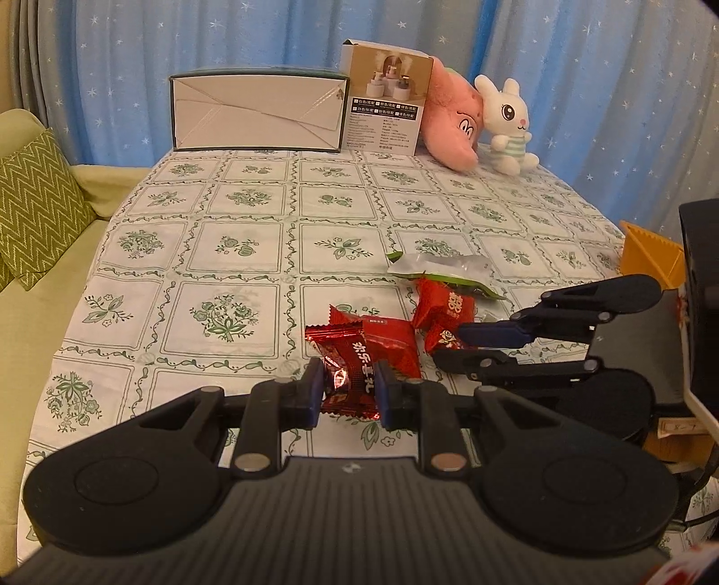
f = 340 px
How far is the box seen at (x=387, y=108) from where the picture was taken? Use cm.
Approx. 48.7 cm
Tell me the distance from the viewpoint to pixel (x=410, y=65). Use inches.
Approx. 17.3 in
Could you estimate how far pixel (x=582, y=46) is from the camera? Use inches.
Approx. 21.7 in
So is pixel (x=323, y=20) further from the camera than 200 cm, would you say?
No
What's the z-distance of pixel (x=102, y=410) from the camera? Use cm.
Approx. 16.1 cm
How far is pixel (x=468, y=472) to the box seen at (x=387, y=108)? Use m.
Approx. 0.537 m
